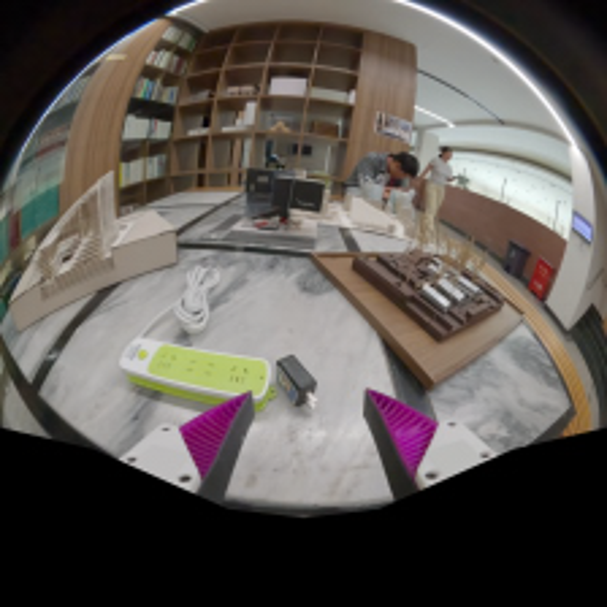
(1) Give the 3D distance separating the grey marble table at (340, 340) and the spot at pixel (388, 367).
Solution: Just about 3.5 inches.
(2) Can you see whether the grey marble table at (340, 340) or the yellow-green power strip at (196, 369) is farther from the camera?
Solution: The grey marble table is the more distant one.
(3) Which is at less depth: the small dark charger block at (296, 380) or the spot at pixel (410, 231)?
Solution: Looks like the small dark charger block at (296, 380).
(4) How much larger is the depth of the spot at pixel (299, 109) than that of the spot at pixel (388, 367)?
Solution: The spot at pixel (299, 109) is 81.9 inches farther back.
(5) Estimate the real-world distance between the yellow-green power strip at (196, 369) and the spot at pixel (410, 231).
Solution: They're about 43.3 inches apart.
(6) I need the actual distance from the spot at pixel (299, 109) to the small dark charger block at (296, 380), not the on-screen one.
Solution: Somewhere around 136.5 inches.
